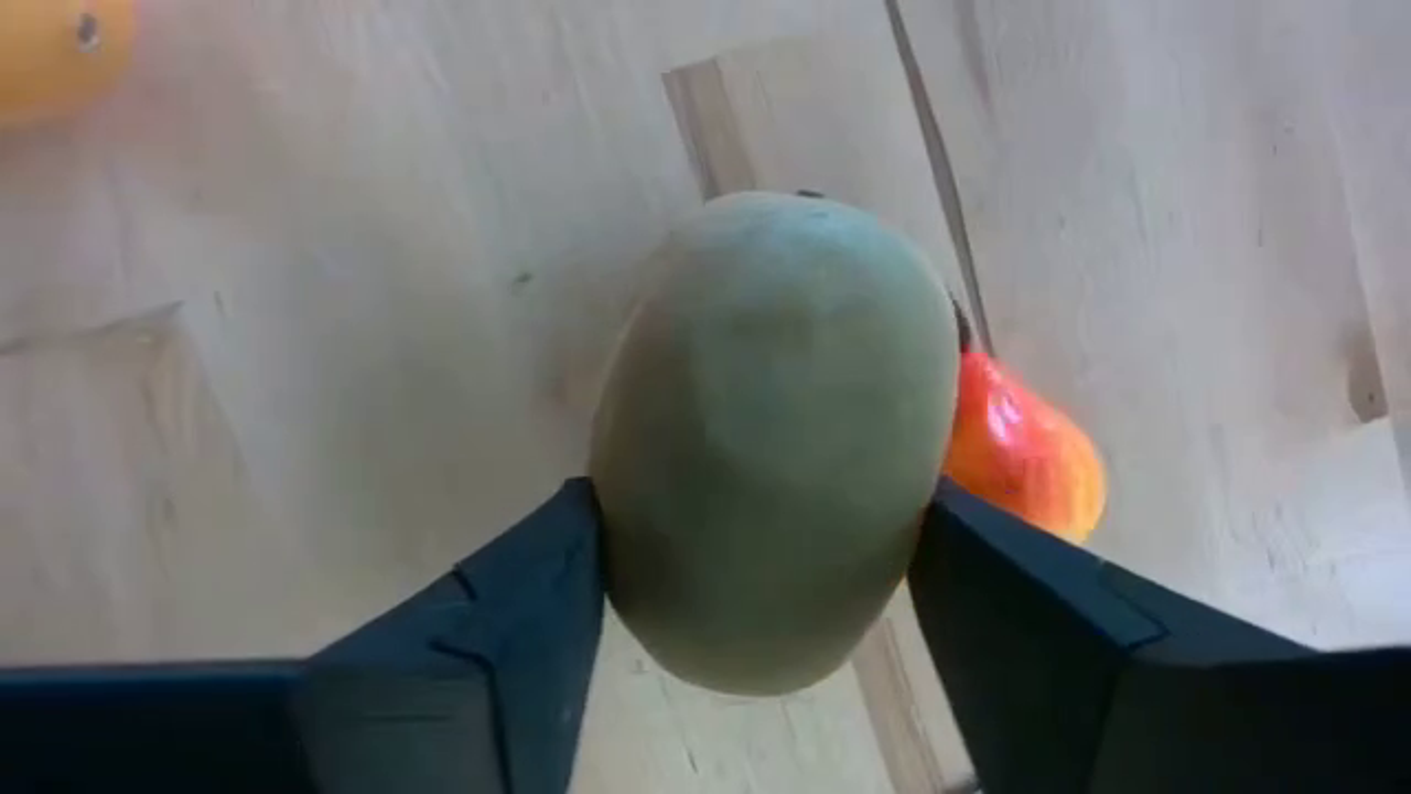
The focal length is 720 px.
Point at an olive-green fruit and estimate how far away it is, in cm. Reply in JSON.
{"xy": [772, 442], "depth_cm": 8.4}
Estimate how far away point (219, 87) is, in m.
0.113
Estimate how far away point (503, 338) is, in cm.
12.3
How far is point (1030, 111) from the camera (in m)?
0.136
